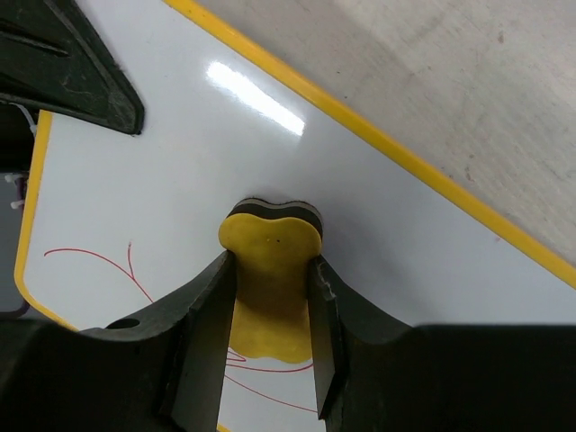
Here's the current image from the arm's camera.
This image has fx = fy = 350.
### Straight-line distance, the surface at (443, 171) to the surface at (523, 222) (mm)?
41

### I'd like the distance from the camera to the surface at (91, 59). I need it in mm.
131

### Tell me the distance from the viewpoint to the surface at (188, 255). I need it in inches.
6.9

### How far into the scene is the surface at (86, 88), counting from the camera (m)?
0.136

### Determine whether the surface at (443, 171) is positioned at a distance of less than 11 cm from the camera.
no

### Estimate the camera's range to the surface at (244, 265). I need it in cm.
14.0

